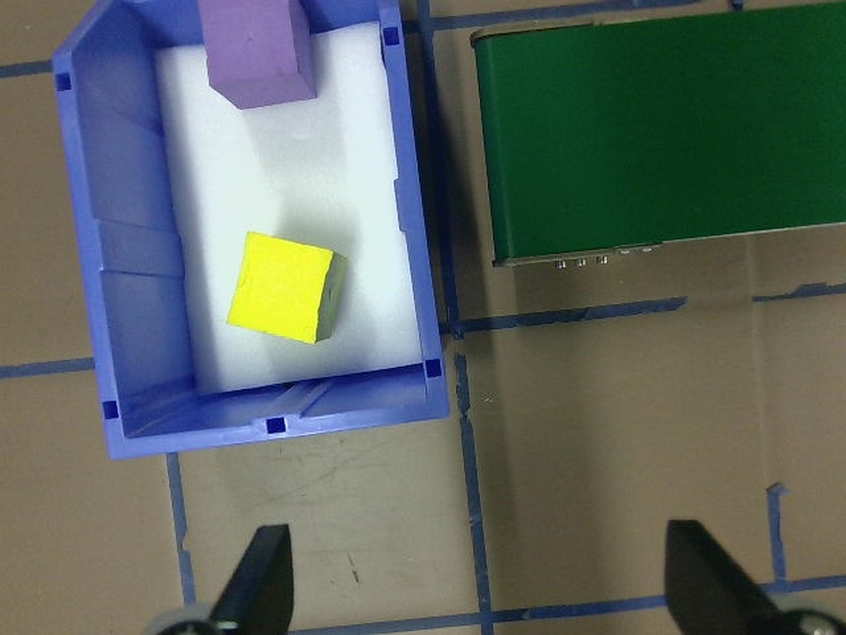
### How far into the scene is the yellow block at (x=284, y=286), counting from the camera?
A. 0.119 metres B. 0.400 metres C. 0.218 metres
B. 0.400 metres

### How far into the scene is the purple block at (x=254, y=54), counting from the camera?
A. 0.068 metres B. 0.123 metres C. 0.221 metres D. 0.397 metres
D. 0.397 metres

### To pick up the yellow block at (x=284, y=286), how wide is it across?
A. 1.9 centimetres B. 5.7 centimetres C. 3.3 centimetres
B. 5.7 centimetres

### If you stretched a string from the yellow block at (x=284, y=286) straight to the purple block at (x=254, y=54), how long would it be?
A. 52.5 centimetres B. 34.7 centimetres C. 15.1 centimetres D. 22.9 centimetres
C. 15.1 centimetres

